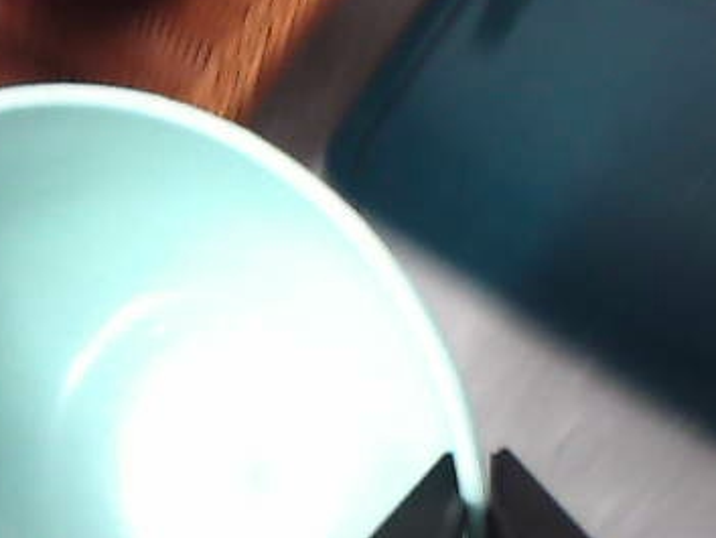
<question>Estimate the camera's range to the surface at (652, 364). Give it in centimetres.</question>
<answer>Around 31.1 cm.</answer>
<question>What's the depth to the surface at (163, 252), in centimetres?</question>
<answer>The surface at (163, 252) sits about 16.8 cm away.</answer>
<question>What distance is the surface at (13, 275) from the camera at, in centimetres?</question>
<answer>Roughly 16.8 cm.</answer>
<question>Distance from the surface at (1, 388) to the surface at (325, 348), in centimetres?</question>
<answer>Around 5.9 cm.</answer>
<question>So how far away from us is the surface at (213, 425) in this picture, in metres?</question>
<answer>Approximately 0.175 m.</answer>
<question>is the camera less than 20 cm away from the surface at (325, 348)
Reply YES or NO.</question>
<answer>YES</answer>
